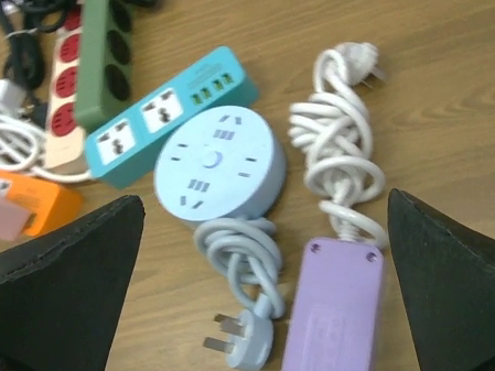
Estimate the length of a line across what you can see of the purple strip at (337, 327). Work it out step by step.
Actual size ≈ 5.0 cm
Endpoints: (291, 320), (375, 333)
Size in the image = √((375 − 291)² + (333 − 320)²) = 85 px
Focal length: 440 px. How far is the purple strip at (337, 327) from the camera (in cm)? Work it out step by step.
Depth = focal length × actual size ÷ size in the image = 440 × 5.0 ÷ 85 = 25.9 cm
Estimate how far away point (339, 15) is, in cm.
39.3
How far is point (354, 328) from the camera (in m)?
0.25
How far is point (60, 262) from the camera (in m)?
0.10
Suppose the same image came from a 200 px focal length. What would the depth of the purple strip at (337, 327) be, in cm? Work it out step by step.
Depth = focal length × actual size ÷ size in the image = 200 × 5.0 ÷ 85 = 11.8 cm
